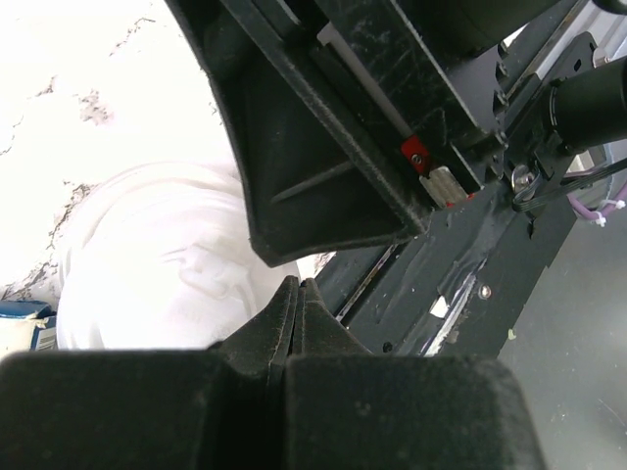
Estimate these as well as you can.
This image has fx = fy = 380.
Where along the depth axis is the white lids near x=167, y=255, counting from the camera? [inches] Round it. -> 7 inches
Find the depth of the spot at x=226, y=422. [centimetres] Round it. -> 5 centimetres
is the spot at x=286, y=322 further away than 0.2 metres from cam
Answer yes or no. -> No
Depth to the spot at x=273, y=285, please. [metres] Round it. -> 0.20 metres
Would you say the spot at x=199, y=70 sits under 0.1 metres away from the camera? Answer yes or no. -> No
